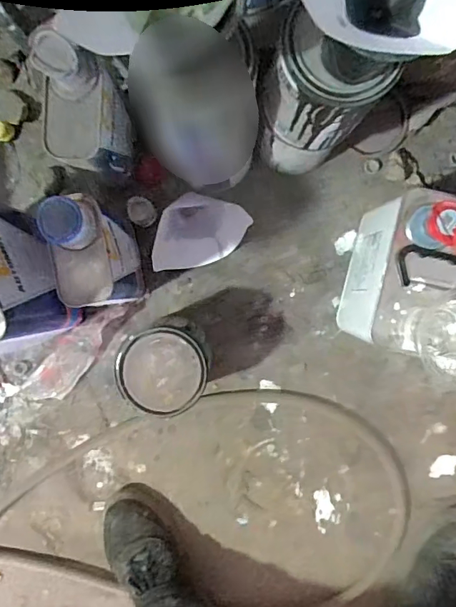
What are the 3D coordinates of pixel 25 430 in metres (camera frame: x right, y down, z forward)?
(-0.293, 0.183, 0.699)

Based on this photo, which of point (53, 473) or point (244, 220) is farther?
point (53, 473)

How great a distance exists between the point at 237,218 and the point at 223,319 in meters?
0.146

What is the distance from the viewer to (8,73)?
671mm

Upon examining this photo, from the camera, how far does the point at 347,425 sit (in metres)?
0.704

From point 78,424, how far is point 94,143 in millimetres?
403

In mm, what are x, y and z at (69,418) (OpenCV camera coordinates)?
(-231, 167, 704)

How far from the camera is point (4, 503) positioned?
69.5 centimetres

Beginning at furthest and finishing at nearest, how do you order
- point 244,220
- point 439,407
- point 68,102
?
point 439,407 > point 244,220 > point 68,102

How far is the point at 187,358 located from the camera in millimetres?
548

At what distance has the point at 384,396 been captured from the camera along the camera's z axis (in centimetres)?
69.9

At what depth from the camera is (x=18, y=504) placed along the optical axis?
0.696 metres

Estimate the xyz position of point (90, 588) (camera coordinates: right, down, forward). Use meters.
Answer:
(-0.201, 0.416, 0.705)

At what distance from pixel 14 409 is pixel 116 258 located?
318 mm

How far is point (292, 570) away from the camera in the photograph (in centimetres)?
70.6

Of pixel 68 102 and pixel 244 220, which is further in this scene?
pixel 244 220

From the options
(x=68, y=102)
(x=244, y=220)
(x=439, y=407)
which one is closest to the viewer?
(x=68, y=102)

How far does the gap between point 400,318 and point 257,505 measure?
14.22 inches

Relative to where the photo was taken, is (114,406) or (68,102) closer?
(68,102)

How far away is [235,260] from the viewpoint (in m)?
0.683

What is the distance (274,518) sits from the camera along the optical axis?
70.7 centimetres

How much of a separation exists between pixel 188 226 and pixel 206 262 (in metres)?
0.058

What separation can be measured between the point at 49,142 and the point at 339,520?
62.9 centimetres
